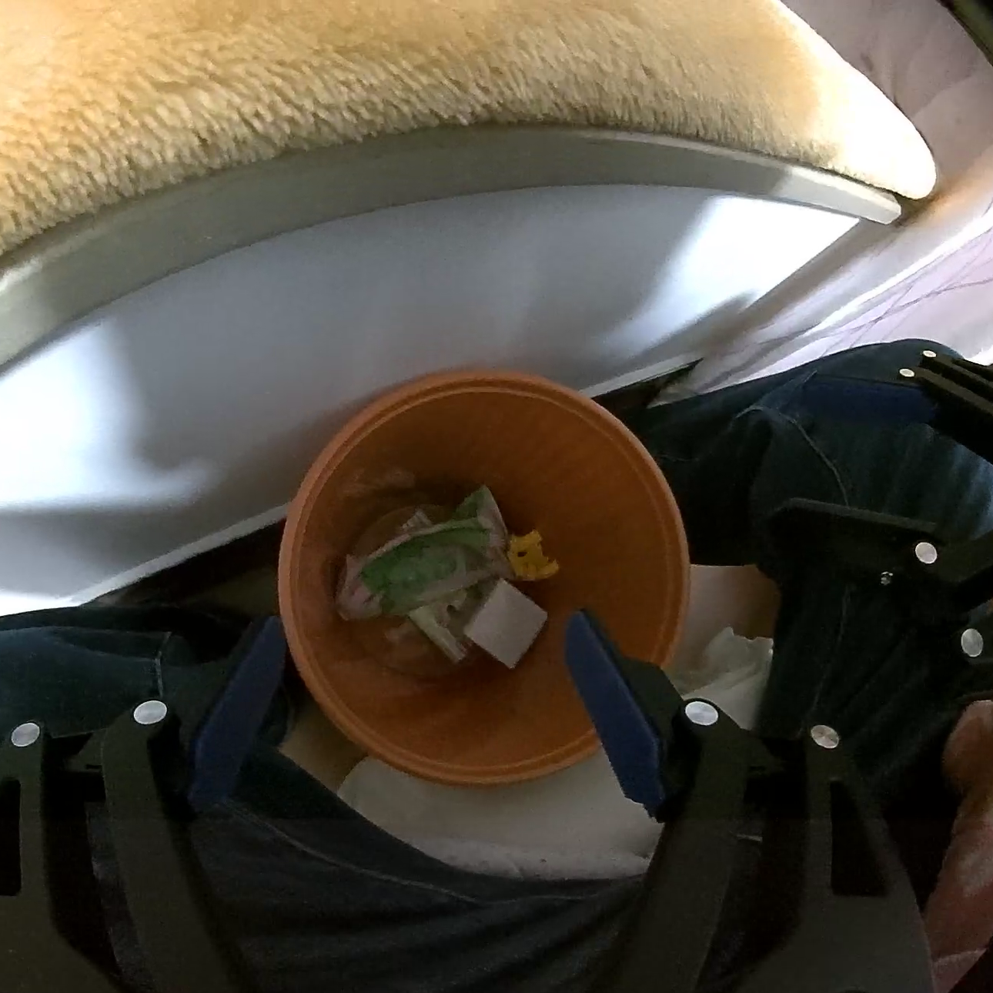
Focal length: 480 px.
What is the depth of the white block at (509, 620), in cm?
42.4
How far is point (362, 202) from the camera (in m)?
0.089
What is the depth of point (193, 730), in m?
0.067
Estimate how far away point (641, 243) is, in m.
0.199
